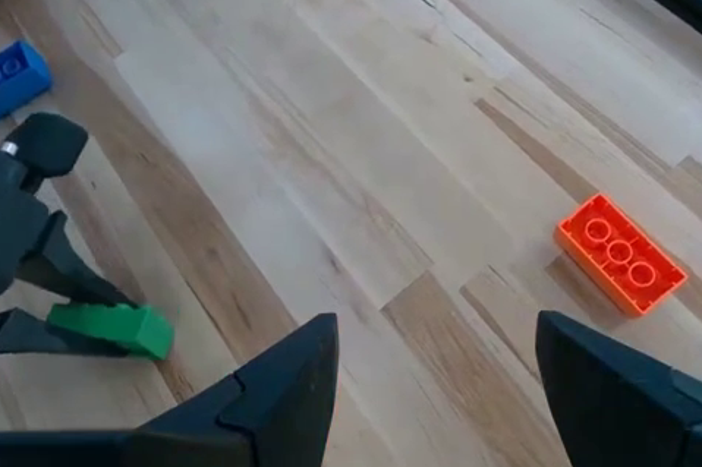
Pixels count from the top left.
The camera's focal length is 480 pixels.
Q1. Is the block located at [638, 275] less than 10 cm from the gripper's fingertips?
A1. Nope.

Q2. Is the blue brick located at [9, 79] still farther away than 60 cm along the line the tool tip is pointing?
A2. Nope.

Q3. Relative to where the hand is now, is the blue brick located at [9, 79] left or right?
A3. left

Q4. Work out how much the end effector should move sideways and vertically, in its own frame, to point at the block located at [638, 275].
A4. 12.1 cm right, 4.9 cm down.

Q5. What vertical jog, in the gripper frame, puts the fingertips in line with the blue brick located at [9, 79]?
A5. 5.1 cm up.

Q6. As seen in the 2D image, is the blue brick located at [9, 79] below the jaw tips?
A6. Nope.

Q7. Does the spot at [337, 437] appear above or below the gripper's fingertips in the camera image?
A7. Below.

